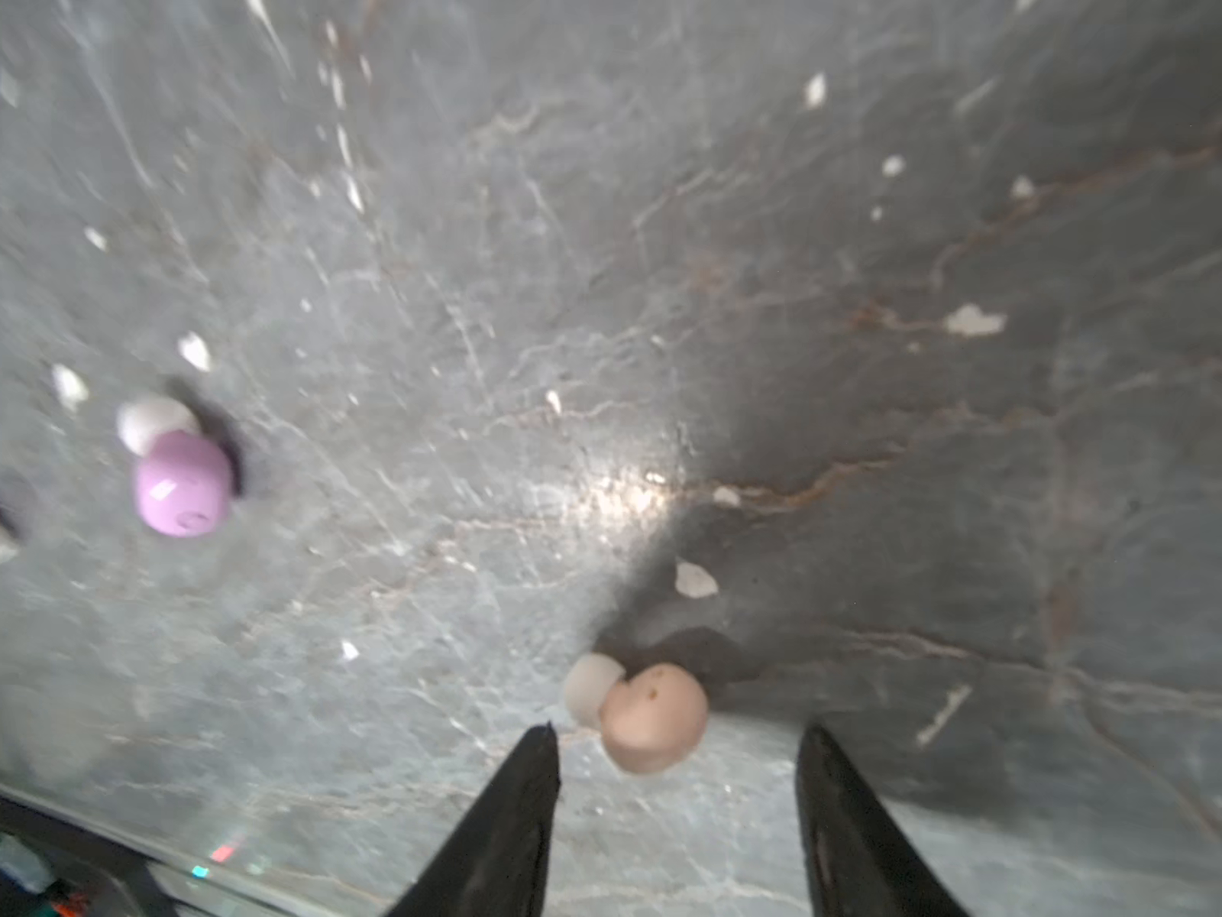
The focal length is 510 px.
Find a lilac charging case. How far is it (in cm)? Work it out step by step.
Location: (184, 472)
Edge pixels: (169, 535), (196, 435)
Size in pixels = sqrt((196 - 169)^2 + (535 - 435)^2) = 104 px
Real size: about 2.1 cm
Depth = focal length * real size / size in pixels = 510 * 2.1 / 104 = 10.3 cm
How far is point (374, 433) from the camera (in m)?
0.10
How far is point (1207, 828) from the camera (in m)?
0.08
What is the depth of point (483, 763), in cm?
12.9
